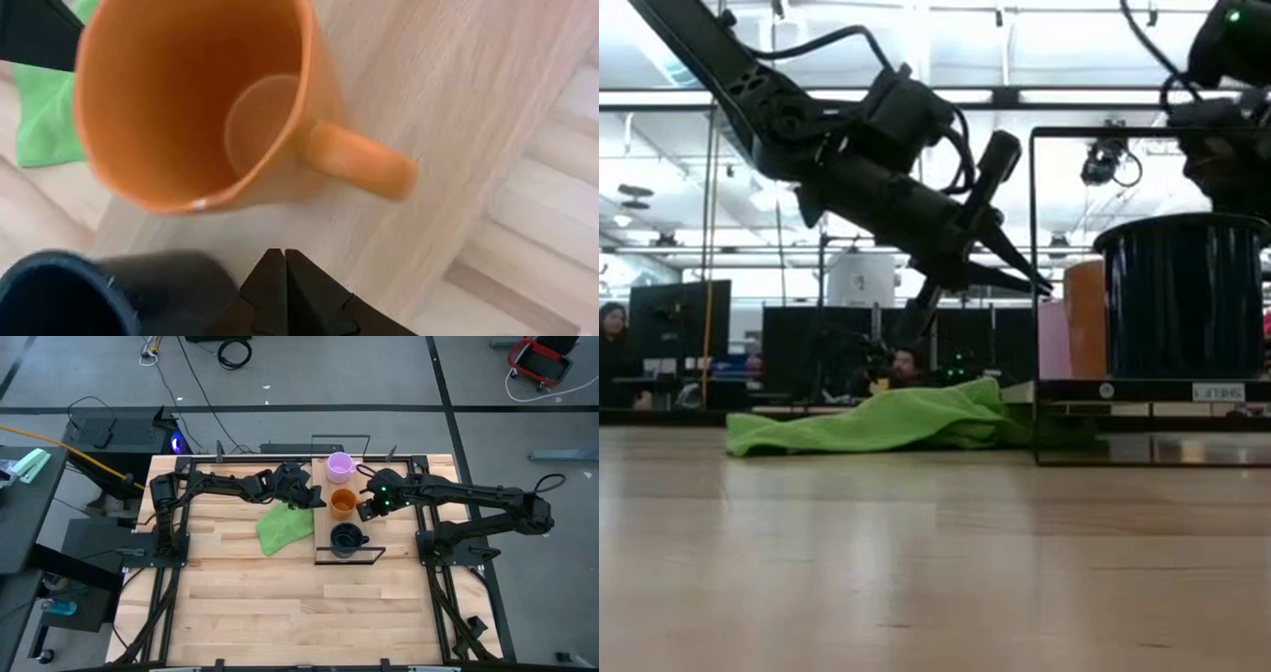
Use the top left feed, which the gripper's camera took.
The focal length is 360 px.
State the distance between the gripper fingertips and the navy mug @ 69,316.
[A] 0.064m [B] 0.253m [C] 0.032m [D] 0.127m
D
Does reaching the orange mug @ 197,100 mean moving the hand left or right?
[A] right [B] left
B
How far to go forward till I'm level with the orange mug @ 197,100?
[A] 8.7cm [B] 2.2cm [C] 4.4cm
A
